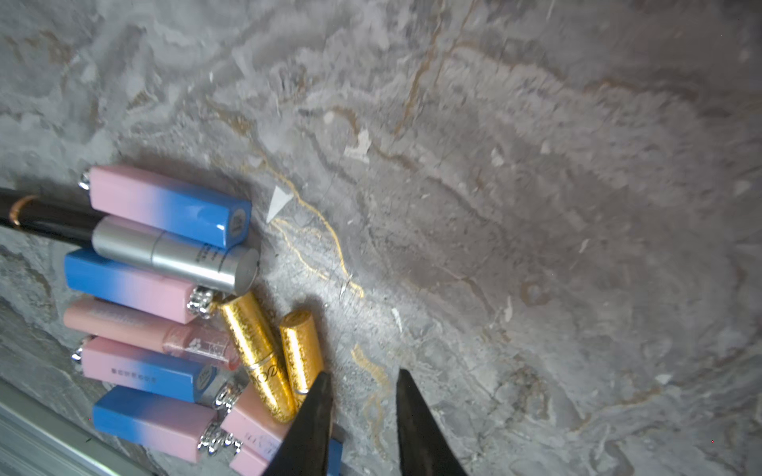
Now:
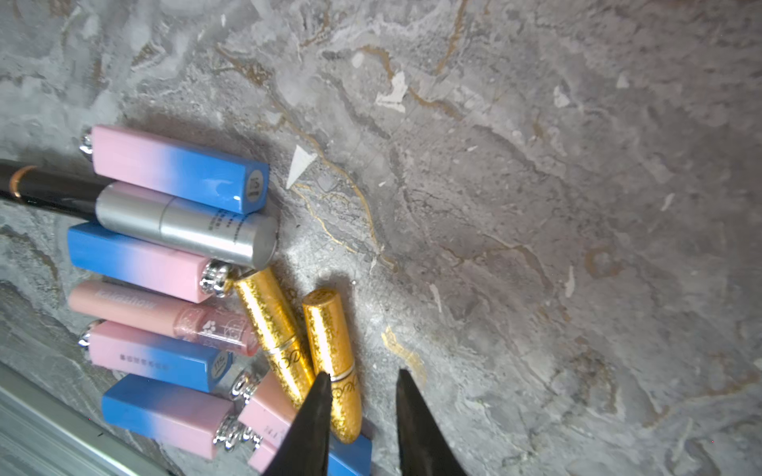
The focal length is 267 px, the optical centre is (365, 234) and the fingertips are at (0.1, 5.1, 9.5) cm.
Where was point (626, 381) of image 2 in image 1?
[556, 392]
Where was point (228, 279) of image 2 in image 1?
[212, 302]
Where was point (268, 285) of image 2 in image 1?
[248, 308]
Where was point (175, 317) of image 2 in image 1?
[164, 335]
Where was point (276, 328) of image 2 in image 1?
[255, 347]
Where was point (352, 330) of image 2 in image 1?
[325, 347]
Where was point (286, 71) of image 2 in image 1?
[266, 123]
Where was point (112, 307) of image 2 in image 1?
[104, 325]
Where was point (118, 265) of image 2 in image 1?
[111, 288]
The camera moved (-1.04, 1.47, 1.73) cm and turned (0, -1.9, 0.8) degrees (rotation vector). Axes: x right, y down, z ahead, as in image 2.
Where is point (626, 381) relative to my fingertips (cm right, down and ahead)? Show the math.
Match in image 1: (556, 392)
Lens distortion: small
Corrected for the turn = (556, 392) rotated by (0, 1.9, -0.8) degrees = (572, 393)
Shift in x = 572 - 626 = -54 px
Pixels from centre = 572 - 365 = 207 px
Depth = (focal length * move right - pixels from centre * move ahead) / shift = (267 * (-1.04) - 207 * 1.73) / (-54) = (-277.68 - 358.11) / (-54) = -635.79 / (-54) = 11.8 cm
Right of the camera: about 11.6 cm
Down from the camera: about 6.1 cm
Offset = (right, down, depth) - fingertips = (11.6, 6.1, 11.8) - (0.1, 5.1, 9.5) = (11.5, 1.0, 2.3) cm
Between the fingers? no
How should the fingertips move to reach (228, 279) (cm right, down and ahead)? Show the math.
Match in image 1: (212, 302)
Lens distortion: small, but non-square pixels can throw off triangulation
Depth: about 12.6 cm
Right of the camera = (x - centre x) * depth / focal length = (228 - 365) * 12.6 / 267 = -6.5 cm
Down from the camera = (y - centre y) * depth / focal length = (279 - 234) * 12.6 / 267 = 2.1 cm
Offset = (right, down, depth) - fingertips = (-6.5, 2.1, 12.6) - (0.1, 5.1, 9.5) = (-6.6, -3.0, 3.1) cm
Between the fingers? no
